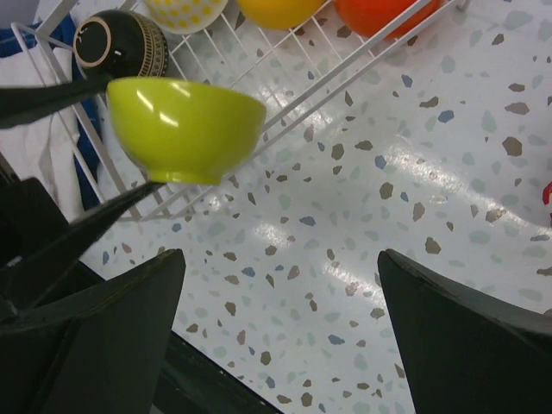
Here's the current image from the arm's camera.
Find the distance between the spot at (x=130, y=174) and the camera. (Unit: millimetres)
488 mm.
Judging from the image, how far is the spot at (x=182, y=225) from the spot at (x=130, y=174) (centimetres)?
11.2 cm.
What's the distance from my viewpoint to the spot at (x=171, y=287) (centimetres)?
13.1 cm.
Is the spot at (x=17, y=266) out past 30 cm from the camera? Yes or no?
No.
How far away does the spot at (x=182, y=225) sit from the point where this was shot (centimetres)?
46.5 cm.
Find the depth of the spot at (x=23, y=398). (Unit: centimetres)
6.1 cm.
